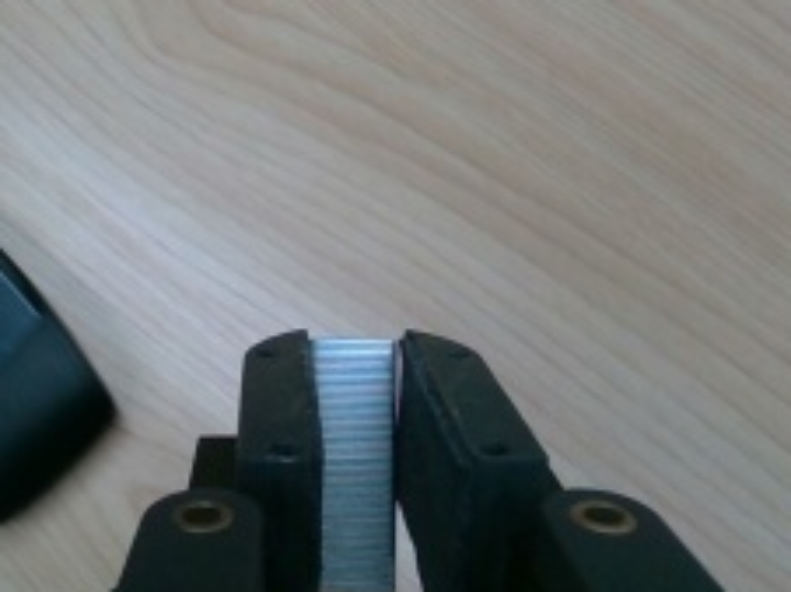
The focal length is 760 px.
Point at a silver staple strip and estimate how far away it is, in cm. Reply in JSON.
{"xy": [348, 359], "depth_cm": 10.8}
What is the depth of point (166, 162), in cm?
20.4
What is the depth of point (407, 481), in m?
0.10
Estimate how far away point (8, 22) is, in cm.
22.0
